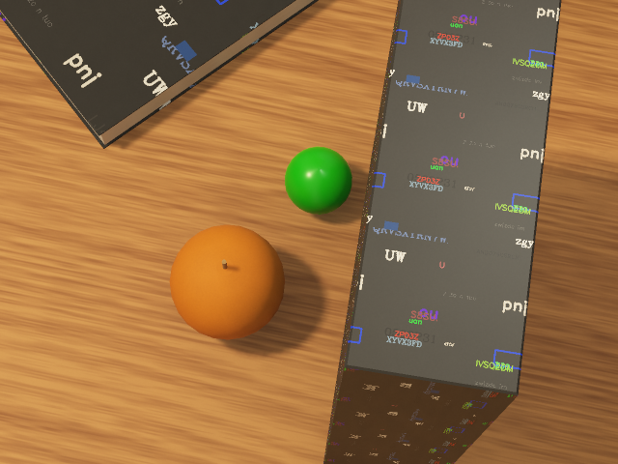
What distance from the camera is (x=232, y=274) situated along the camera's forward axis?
0.68 m

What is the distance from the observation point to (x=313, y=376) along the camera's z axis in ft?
2.36

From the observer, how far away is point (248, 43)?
78.1 centimetres

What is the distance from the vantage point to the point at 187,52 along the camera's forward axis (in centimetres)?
75.9

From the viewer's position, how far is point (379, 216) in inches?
16.32

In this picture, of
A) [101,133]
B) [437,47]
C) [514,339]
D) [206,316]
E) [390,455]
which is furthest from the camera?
[101,133]

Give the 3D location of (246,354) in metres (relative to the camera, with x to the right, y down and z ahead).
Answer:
(-0.036, 0.071, 0.724)

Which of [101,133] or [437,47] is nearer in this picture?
[437,47]

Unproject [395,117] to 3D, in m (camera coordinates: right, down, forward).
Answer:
(0.029, -0.039, 0.425)

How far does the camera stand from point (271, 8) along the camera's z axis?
0.77 meters

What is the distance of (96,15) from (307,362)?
24.8cm

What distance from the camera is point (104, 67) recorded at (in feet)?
2.48

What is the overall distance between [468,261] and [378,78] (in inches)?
15.11

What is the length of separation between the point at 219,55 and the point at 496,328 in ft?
1.33

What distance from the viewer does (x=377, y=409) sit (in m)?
0.46

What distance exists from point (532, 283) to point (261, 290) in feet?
0.55

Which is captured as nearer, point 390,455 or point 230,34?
point 390,455

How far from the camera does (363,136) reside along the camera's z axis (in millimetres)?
767

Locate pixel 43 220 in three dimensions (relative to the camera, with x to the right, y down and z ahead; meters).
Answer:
(-0.158, -0.007, 0.747)

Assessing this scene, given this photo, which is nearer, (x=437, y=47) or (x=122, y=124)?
(x=437, y=47)

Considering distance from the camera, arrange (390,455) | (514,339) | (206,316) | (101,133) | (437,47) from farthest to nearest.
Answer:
1. (101,133)
2. (206,316)
3. (390,455)
4. (437,47)
5. (514,339)

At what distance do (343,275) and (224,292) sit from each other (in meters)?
0.09
